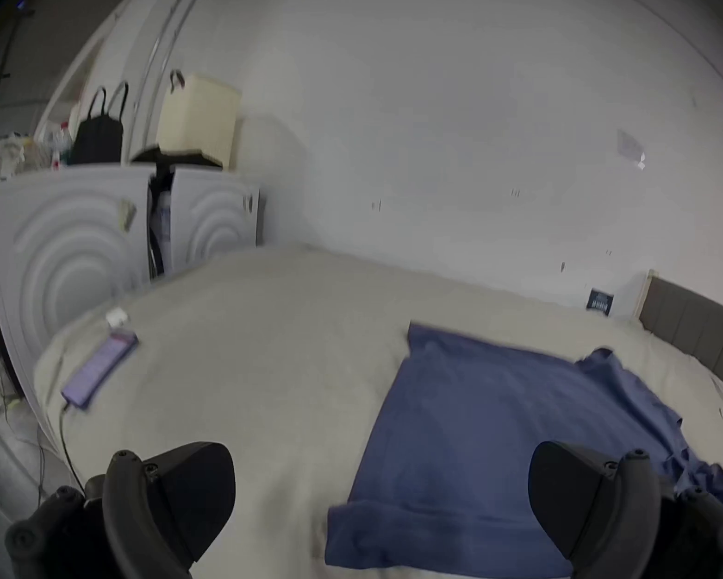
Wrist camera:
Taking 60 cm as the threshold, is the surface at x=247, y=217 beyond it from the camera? Yep
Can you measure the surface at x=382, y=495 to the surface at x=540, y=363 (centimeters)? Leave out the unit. 37.9
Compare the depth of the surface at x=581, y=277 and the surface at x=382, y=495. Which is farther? surface at x=581, y=277
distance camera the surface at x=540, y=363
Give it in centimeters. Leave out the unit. 39.3
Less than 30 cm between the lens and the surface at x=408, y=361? Nope
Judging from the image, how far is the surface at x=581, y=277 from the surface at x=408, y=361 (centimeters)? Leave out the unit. 125.9
